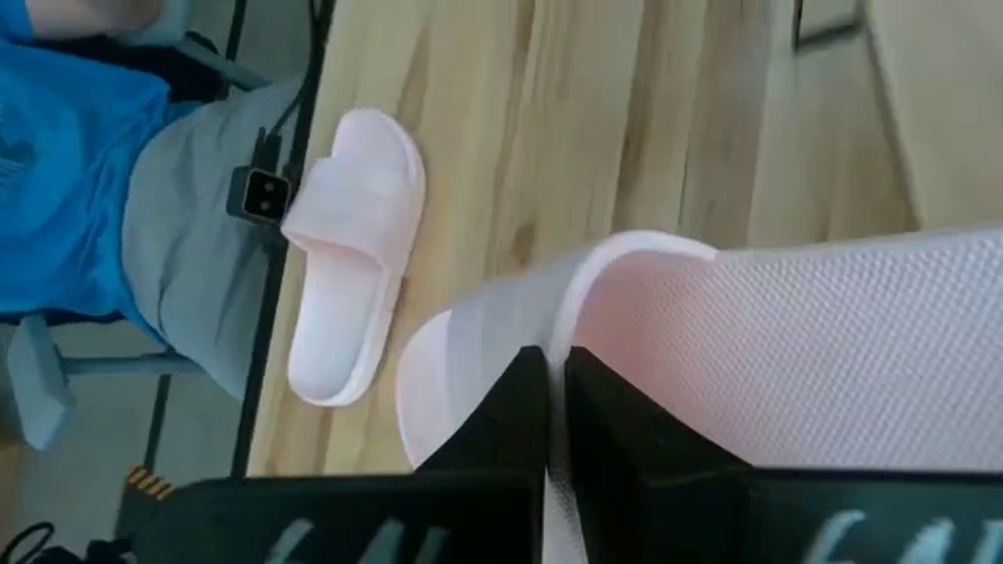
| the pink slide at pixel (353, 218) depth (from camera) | 15.3 inches. |
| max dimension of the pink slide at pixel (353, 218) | 9.6 inches. |
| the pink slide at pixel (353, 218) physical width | 3.9 inches. |
